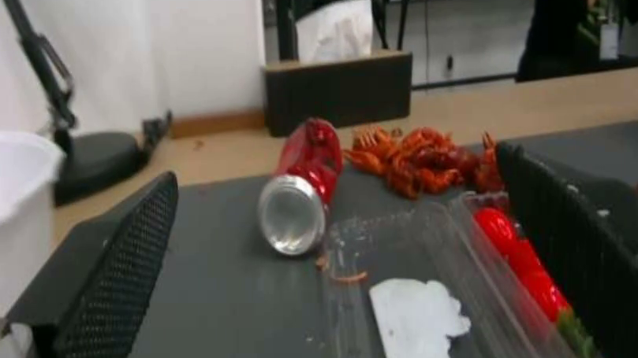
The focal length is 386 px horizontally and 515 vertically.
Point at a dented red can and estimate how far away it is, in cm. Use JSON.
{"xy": [304, 185], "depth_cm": 31.0}
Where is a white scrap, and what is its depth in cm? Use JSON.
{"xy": [419, 338], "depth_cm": 23.1}
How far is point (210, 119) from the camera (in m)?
0.638
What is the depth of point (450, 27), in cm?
269.2
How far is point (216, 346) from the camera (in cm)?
24.8
